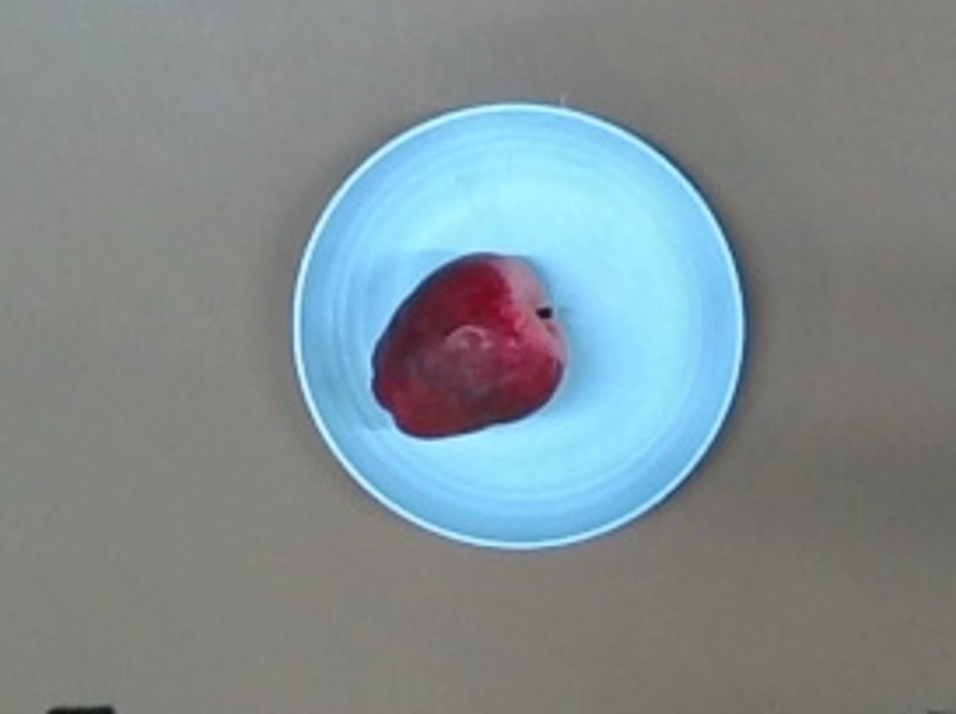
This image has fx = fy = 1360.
which one is shorter in length in real life, the dark red apple or the blue plate at [551, 187]?
A. the dark red apple
B. the blue plate
Answer: A
Assuming the blue plate at [551, 187] stays put, should the dark red apple be carried down or up in the picture to reach it?
A. up
B. down
Answer: A
